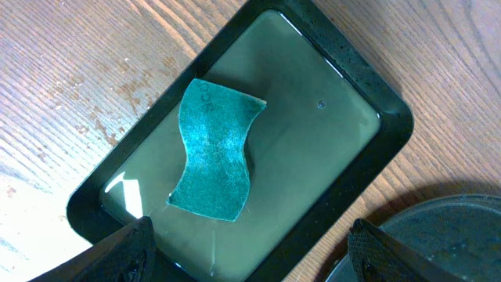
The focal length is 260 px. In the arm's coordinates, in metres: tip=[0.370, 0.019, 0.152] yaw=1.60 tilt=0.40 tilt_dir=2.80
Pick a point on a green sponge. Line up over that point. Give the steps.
Green sponge: pixel (213, 149)
Where the gripper would land: (227, 166)
Offset right in the picture ≈ -0.013 m
Offset up in the picture ≈ 0.015 m
Picture right, in the arm's axes = (cos(yaw), sin(yaw)) = (cos(1.60), sin(1.60)) = (-0.029, 1.000)
Picture up, in the arm's axes = (-sin(yaw), cos(yaw)) = (-1.000, -0.029)
Move = offset right * picture right + offset up * picture up = -0.013 * (-0.029, 1.000) + 0.015 * (-1.000, -0.029) = (-0.015, -0.013) m
Goal = tip + move = (0.370, 0.019) + (-0.015, -0.013) = (0.355, 0.006) m
Distance to move = sqrt((-0.015)^2 + (-0.013)^2) = 0.01985 m
Lined up before the move (within 0.02 m)? 0.01985 < 0.02, so yes
